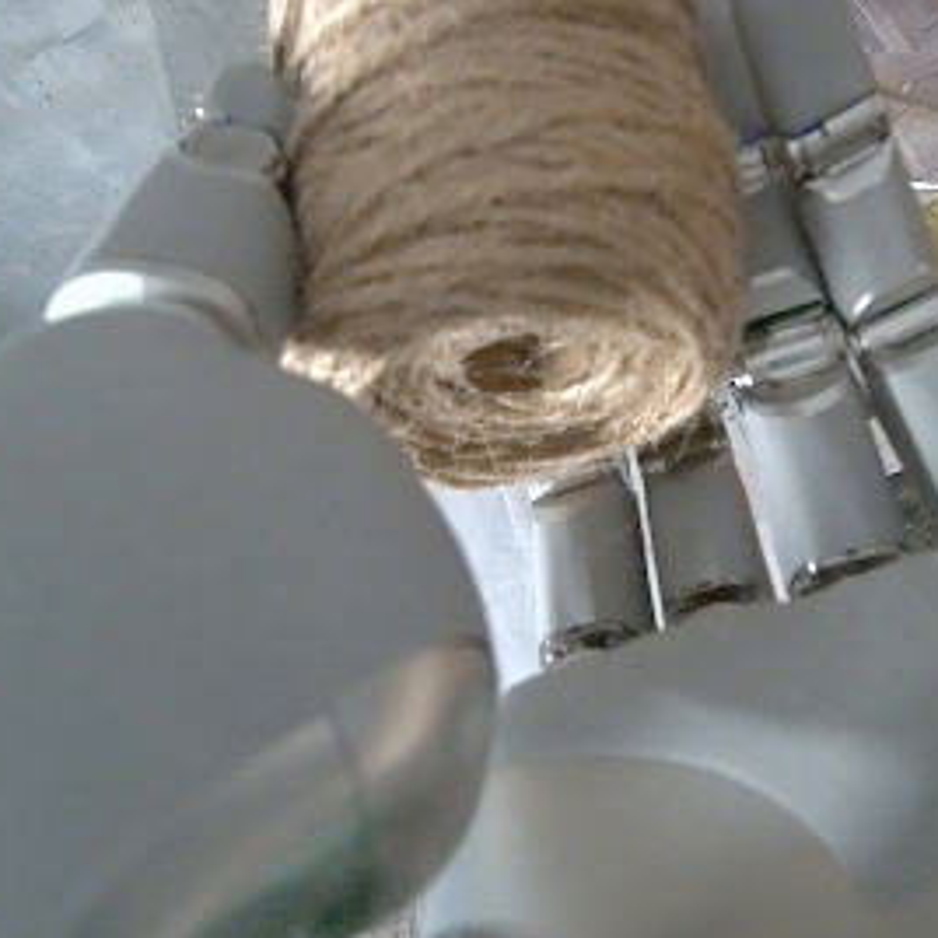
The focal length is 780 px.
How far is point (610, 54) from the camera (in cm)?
8.9
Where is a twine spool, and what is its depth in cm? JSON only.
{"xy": [509, 145], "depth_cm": 8.4}
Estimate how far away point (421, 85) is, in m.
0.087
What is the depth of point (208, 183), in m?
0.085
